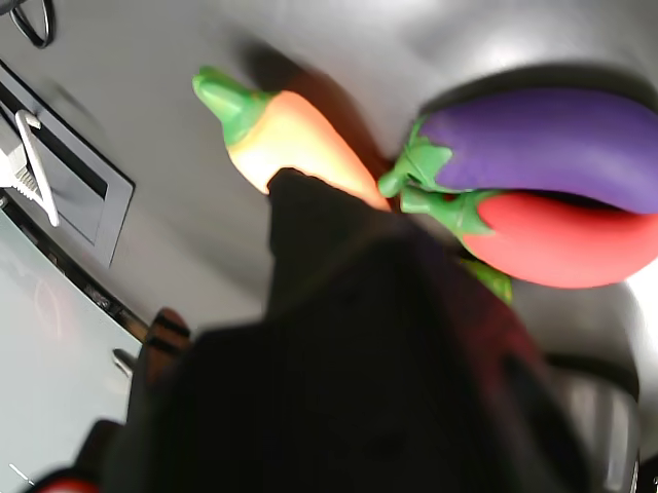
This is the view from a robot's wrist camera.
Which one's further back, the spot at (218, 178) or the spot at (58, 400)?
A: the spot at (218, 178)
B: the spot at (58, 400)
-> B
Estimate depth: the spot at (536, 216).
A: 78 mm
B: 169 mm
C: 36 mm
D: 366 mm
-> B
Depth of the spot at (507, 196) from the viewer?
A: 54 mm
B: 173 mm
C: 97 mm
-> B
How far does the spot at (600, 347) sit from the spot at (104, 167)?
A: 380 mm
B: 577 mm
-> A
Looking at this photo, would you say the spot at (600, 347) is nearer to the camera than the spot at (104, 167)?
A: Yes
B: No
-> A
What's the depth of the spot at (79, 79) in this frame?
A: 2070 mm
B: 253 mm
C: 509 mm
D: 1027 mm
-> B
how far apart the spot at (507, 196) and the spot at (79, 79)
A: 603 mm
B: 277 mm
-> B
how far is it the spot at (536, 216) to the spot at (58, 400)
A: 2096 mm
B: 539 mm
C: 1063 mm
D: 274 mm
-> B
